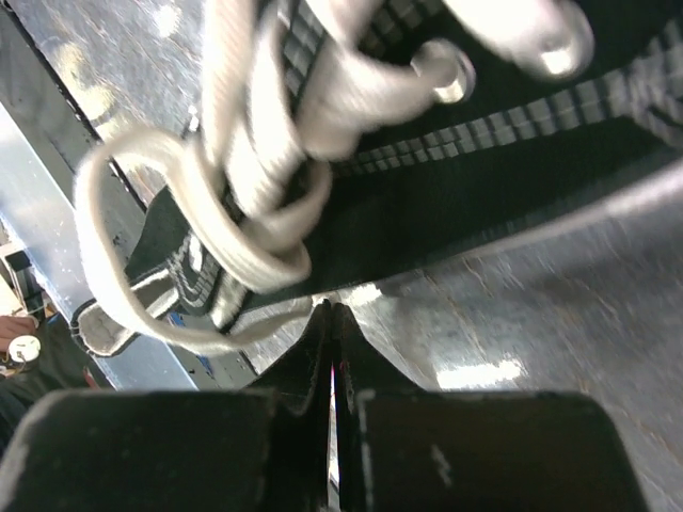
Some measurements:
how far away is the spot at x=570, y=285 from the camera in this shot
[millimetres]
103

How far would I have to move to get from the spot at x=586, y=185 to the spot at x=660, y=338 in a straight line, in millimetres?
53

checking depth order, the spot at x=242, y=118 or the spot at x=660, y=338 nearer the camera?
spot at x=242, y=118

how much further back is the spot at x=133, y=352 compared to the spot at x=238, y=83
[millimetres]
389

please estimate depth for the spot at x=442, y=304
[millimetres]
134

